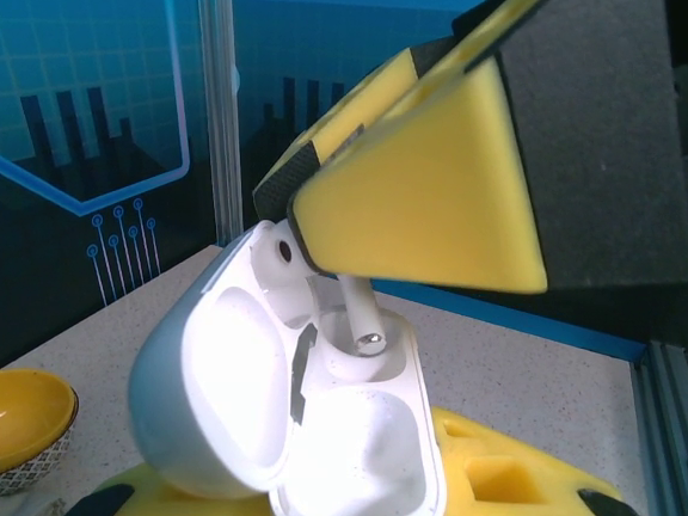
How far away does point (664, 12) sit from the point where this was shot? A rough figure will do. Say it as you would aloud.

Sixty-two millimetres

What depth does the camera see point (196, 258) at? A rough figure will do. Say it as you would aloud.

Eight hundred seventeen millimetres

I'd like the distance from the camera to point (518, 464). A rough figure will do. Say it as you would aloud.

Sixty-five millimetres

distance camera point (118, 388)
A rough figure will do. Say it as you would aloud.

Five hundred thirty-one millimetres

How far is point (664, 12) to point (280, 253)? A rough figure will do. Say it as you would aloud.

Sixty-eight millimetres

Point (455, 127) or point (280, 253), farther from camera?

Point (280, 253)

